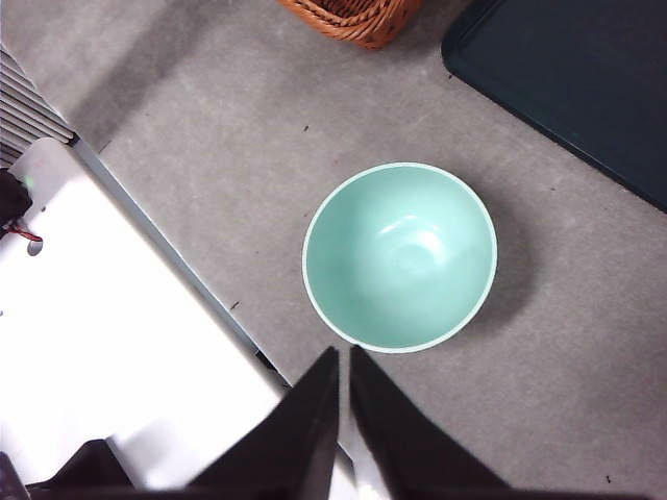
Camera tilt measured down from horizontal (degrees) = 66
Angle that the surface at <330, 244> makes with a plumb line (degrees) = 29
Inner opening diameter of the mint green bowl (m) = 0.114
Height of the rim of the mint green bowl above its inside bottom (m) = 0.048
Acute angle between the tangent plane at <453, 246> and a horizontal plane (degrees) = 31
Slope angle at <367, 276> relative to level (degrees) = 23
